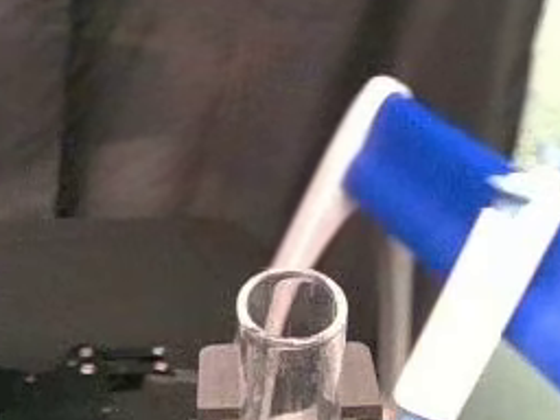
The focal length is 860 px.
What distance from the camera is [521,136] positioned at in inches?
37.93

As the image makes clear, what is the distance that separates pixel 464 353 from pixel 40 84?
0.524m

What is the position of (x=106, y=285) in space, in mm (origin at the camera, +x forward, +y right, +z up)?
(786, -158, -67)

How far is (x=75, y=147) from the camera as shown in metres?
0.855

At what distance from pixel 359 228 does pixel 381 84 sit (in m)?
0.477

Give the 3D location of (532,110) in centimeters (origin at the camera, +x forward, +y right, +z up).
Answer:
(95.3, 27.4, 11.0)

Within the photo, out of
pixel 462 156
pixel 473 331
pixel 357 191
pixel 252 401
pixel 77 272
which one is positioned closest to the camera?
pixel 252 401

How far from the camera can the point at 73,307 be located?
0.744 meters

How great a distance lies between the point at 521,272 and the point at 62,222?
574 mm

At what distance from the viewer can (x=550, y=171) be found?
15.37 inches

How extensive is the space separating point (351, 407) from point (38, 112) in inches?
27.30

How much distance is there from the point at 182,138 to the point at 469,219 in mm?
497

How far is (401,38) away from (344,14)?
0.069m

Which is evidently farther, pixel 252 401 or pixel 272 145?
pixel 272 145

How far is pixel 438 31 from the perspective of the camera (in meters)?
0.898

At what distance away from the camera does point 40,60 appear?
779 millimetres

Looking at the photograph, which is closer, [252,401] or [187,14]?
[252,401]

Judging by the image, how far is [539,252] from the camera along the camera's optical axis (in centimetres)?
39.6

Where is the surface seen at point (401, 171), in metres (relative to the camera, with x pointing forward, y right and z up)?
(0.509, 0.070, 0.023)

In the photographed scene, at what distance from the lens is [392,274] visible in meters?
0.611

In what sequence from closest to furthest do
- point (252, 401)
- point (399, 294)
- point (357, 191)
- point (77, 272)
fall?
point (252, 401)
point (357, 191)
point (399, 294)
point (77, 272)

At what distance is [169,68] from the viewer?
0.857 m

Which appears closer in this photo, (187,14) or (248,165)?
(187,14)
